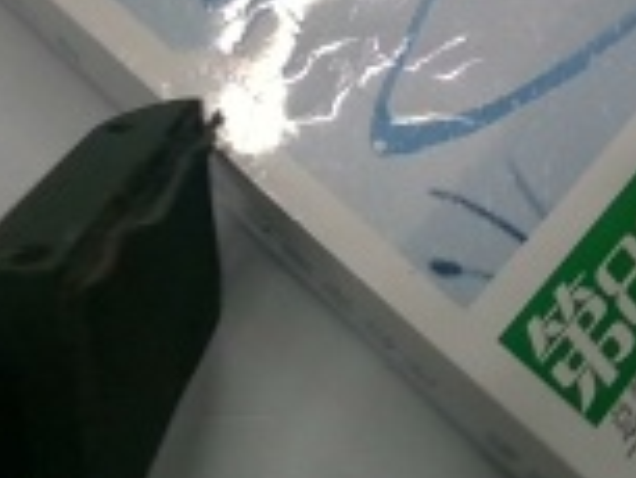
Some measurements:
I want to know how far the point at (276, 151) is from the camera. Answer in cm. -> ~9.9 centimetres
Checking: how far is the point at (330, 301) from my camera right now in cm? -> ~10.3 centimetres
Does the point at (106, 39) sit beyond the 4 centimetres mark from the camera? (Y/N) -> Y
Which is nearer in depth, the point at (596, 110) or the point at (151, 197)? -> The point at (151, 197)
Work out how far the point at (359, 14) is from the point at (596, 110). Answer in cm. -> ~3.1 centimetres
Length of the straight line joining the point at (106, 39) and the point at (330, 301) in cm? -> ~3.8 centimetres
